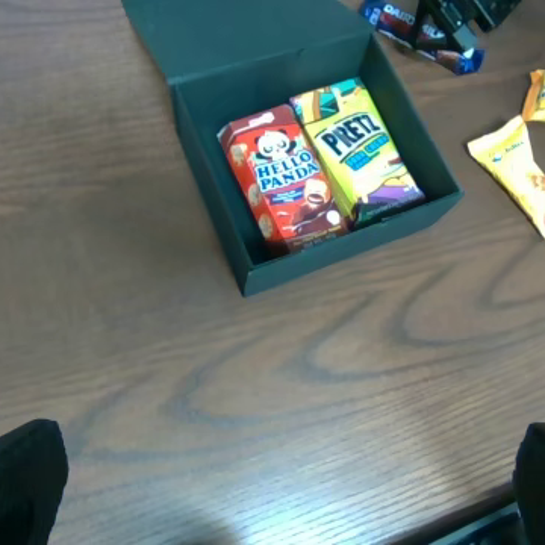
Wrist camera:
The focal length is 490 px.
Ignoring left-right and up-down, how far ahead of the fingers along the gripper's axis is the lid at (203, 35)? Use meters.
0.43

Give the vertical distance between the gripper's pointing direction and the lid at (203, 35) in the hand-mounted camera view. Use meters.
up by 0.07

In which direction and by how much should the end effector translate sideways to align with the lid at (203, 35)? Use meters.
left by 0.08

